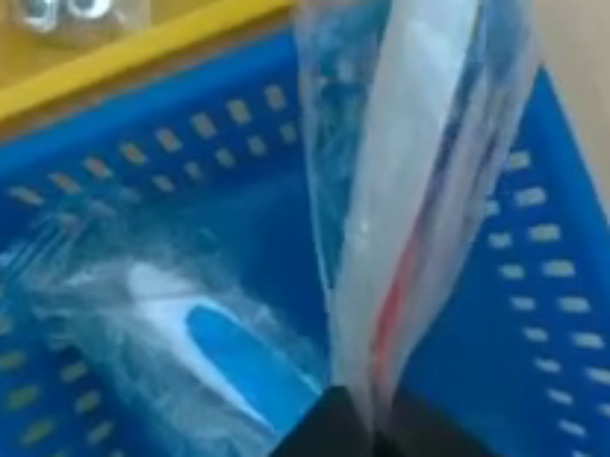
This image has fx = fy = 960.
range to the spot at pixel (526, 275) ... 7.3 in
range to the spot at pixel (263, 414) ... 6.5 in
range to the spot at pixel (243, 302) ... 7.0 in
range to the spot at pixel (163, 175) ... 7.4 in
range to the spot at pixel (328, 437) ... 3.5 in
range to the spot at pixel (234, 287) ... 7.1 in
